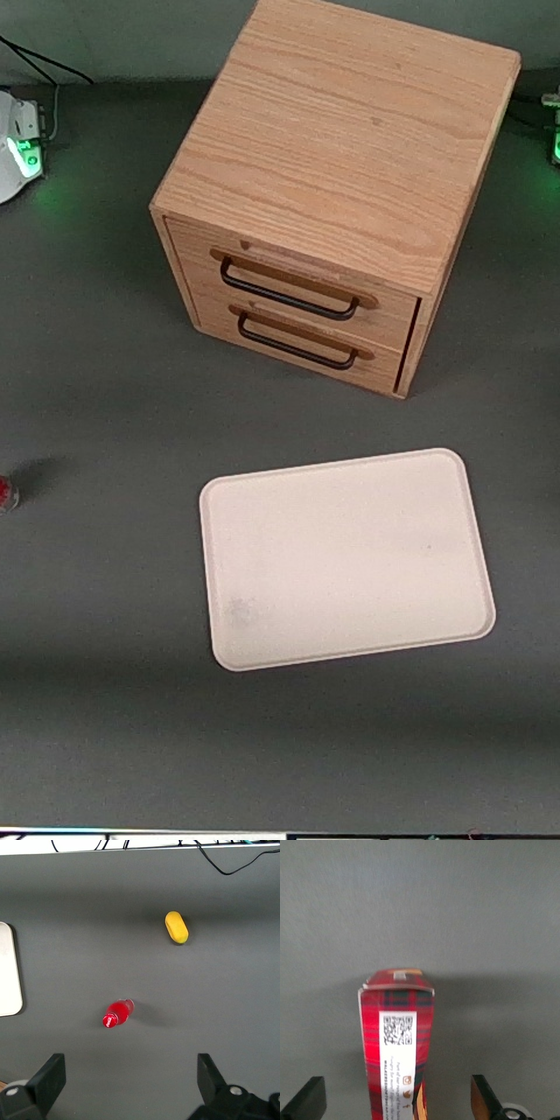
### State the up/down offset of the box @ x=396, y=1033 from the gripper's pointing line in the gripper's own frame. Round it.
Up by 4 cm.

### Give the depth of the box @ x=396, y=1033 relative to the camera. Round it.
13 cm.

